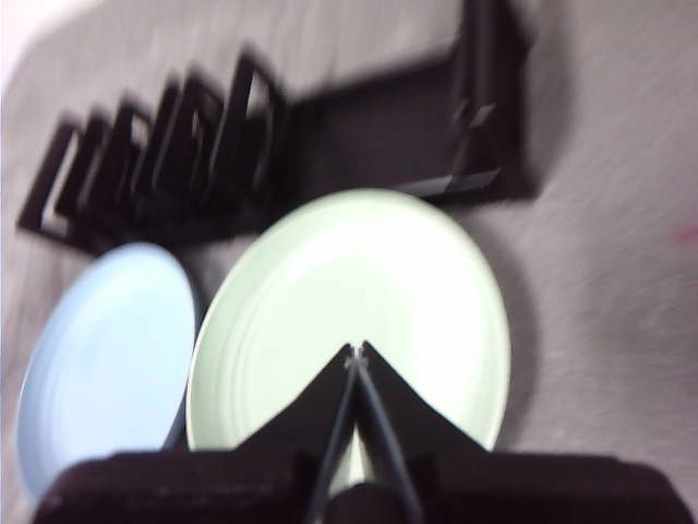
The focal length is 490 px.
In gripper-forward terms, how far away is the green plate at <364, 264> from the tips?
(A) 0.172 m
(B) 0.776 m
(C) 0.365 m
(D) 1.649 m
A
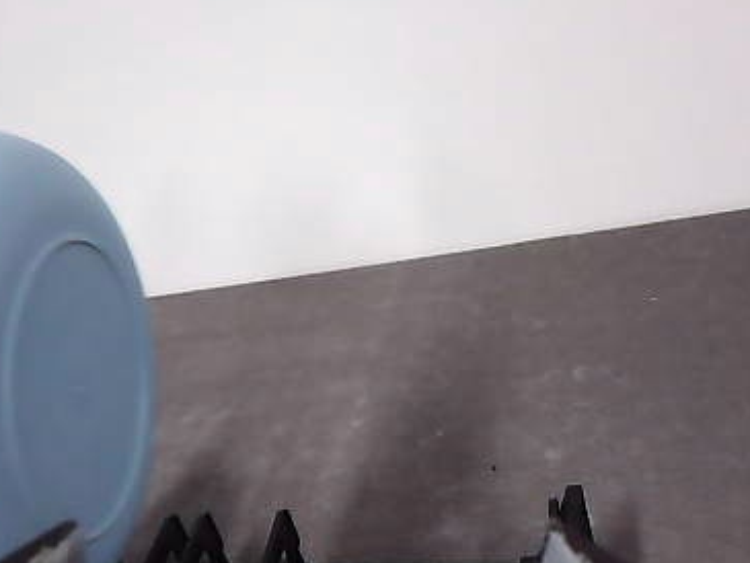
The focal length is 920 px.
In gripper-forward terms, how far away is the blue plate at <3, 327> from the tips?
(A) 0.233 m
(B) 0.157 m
A
